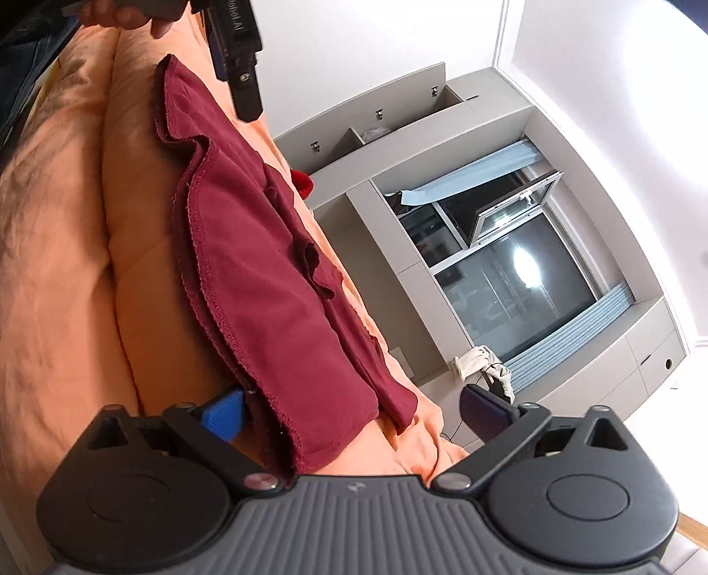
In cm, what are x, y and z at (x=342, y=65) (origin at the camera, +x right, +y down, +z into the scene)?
(-11.1, -154.4, 165.2)

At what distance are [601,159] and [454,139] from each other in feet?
4.044

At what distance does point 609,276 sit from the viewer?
2239 mm

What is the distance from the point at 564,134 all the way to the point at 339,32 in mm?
1803

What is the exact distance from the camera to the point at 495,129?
83.87 inches

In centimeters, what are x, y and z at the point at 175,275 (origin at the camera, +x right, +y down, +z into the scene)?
(-8.7, -1.6, 13.7)

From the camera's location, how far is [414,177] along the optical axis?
2.316 meters

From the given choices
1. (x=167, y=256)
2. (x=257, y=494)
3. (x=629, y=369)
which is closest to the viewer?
(x=257, y=494)

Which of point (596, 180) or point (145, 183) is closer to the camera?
point (145, 183)

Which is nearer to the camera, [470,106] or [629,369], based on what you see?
[629,369]

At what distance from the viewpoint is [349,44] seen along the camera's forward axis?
1508 millimetres

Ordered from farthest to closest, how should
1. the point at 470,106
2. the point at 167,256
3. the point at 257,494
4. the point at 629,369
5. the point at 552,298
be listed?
1. the point at 552,298
2. the point at 470,106
3. the point at 629,369
4. the point at 167,256
5. the point at 257,494

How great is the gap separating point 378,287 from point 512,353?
129.9 centimetres

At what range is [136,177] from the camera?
5.86 inches

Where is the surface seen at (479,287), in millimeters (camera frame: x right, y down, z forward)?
(1022, -190, 2688)

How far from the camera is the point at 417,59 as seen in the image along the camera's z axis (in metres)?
1.794

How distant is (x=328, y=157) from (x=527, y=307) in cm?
210.5

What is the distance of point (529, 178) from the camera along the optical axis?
97.36 inches

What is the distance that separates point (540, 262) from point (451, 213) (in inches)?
36.46

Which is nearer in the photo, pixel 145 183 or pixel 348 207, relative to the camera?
pixel 145 183

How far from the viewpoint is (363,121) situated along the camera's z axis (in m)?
2.200

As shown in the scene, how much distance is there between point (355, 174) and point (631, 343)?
2.252 m

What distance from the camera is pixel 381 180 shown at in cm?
216.5
